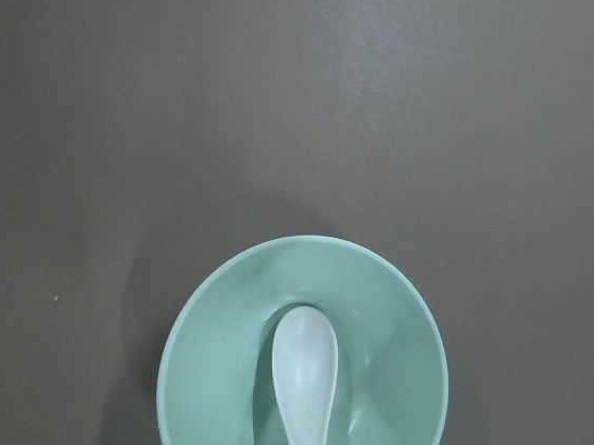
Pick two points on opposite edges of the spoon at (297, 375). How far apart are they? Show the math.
Physical size ≈ 3.3 cm
Endpoints: (273, 375), (336, 375)
Size in the image = 336 - 273 = 63 px
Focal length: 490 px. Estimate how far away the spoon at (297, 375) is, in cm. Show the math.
Depth = focal length · physical size / size in the image = 490 · 3.3 / 63 = 25.7 cm
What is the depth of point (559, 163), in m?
0.34
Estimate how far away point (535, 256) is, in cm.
32.5
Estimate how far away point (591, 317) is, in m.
0.33
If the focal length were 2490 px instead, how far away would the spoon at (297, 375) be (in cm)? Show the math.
Depth = focal length · physical size / size in the image = 2490 · 3.3 / 63 = 130.4 cm
